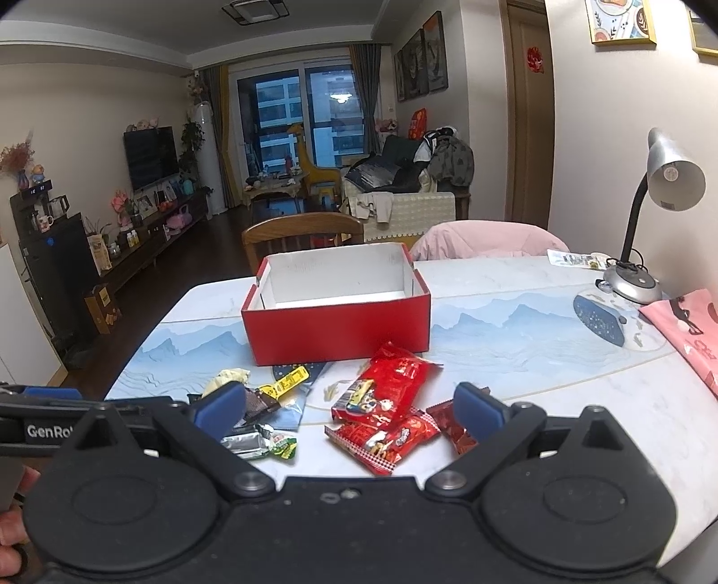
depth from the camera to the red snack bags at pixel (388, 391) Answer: About 414 mm.
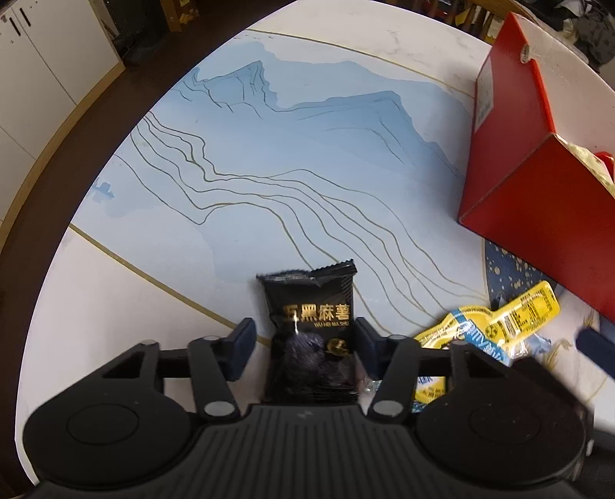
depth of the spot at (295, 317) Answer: About 144 mm.
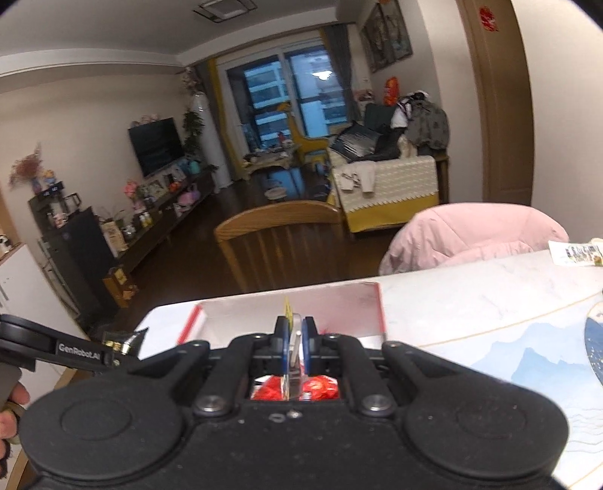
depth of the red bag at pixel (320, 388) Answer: About 306 mm.
